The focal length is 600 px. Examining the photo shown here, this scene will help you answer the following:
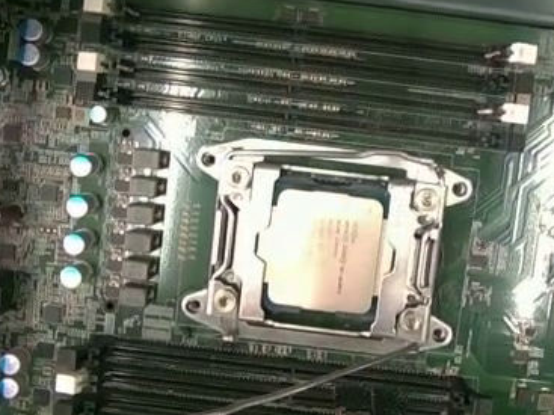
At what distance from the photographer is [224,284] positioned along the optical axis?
23.0cm

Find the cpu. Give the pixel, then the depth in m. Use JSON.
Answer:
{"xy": [325, 251], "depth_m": 0.222}

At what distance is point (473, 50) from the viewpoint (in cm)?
21.3

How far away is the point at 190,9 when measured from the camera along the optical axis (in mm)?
225

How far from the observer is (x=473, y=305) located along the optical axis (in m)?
0.227

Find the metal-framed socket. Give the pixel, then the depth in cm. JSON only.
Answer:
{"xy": [219, 254], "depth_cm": 22.9}

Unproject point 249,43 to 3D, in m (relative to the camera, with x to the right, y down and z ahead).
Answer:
(-0.010, -0.062, 0.223)

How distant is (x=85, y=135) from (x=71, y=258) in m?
0.048

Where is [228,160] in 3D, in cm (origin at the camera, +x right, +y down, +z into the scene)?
(-1.8, -1.8, 22.6)

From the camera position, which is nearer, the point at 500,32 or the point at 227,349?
the point at 500,32

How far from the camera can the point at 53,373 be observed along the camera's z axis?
0.245 meters

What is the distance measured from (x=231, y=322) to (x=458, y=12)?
0.476ft

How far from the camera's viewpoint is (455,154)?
0.727 ft

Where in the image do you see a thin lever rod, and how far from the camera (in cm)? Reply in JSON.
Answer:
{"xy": [252, 403], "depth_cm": 23.5}

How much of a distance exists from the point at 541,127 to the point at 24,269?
0.678ft

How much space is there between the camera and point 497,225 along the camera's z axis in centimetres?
22.3

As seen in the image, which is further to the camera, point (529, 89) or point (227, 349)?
point (227, 349)

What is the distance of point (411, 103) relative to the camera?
218mm

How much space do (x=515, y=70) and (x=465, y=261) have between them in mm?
74

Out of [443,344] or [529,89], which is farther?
[443,344]
